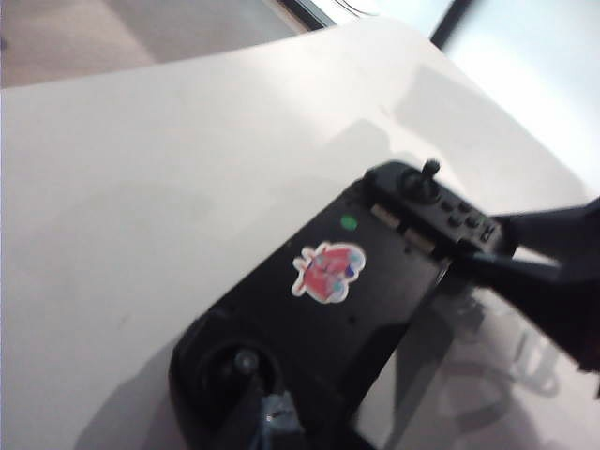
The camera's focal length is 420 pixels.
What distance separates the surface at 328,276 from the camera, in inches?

9.1 in

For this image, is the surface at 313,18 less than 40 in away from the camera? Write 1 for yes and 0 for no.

0

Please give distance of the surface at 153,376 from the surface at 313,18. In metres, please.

1.864 m

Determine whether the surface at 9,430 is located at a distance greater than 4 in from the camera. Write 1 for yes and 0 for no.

1

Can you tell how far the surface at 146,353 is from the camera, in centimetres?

20.4 cm

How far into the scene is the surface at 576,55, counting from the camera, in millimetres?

1133 mm

